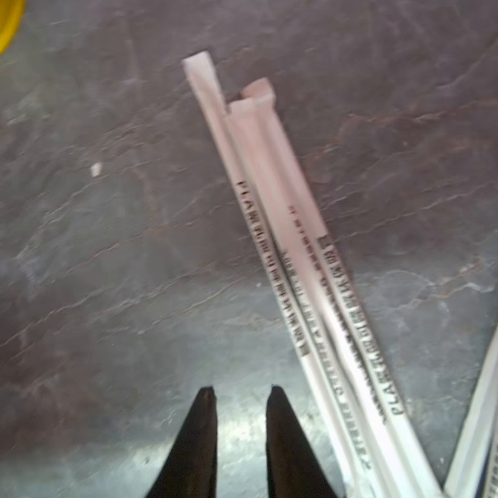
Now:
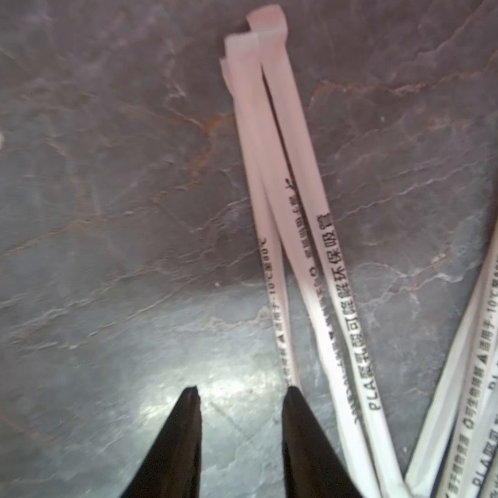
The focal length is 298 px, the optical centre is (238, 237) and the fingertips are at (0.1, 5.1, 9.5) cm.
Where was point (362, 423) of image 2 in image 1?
[389, 427]
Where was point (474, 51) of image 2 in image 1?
[491, 81]
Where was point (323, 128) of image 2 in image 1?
[351, 153]
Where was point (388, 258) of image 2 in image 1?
[416, 267]
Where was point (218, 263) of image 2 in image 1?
[259, 266]
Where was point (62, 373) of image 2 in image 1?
[131, 354]
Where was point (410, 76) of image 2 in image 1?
[430, 106]
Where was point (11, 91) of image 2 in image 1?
[110, 133]
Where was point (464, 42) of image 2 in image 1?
[480, 74]
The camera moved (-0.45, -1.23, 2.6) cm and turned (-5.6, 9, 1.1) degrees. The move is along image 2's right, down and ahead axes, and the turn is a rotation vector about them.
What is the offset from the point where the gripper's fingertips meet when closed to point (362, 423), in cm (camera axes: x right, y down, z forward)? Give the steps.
Same point in image 1: (389, 427)
Lens distortion: small
Corrected for the turn = (389, 427) rotated by (5.6, -9, -1.1) degrees = (331, 376)
Shift in y = 376 - 423 = -47 px
Pixels from centre = 376 - 237 = 139 px
Depth = (focal length · move down - pixels from centre · move ahead) / shift = (298 · (-1.23) - 139 · 2.6) / (-47) = (-366.54 - 361.4) / (-47) = -727.94 / (-47) = 15.5 cm
Right of the camera ≈ 6.5 cm
Down from the camera ≈ 9.0 cm
Offset = (right, down, depth) - fingertips = (6.5, 9.0, 15.5) - (0.1, 5.1, 9.5) = (6.4, 3.9, 6.0) cm
Is that point where the fingertips would close? no
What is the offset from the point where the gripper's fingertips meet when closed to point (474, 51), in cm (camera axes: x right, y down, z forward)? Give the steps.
Same point in image 1: (491, 81)
Lens distortion: small
Corrected for the turn = (491, 81) rotated by (5.6, -9, -1.1) degrees = (427, 58)
Shift in x = 427 - 474 = -47 px
Pixels from centre = 427 - 238 = 189 px
Depth = (focal length · move right - pixels from centre · move ahead) / shift = (298 · (-0.45) - 189 · 2.6) / (-47) = (-134.1 - 491.4) / (-47) = -625.5 / (-47) = 13.3 cm
Right of the camera ≈ 10.6 cm
Down from the camera ≈ -7.8 cm
Offset = (right, down, depth) - fingertips = (10.6, -7.8, 13.3) - (0.1, 5.1, 9.5) = (10.5, -12.9, 3.8) cm
Is that point where the fingertips would close? no
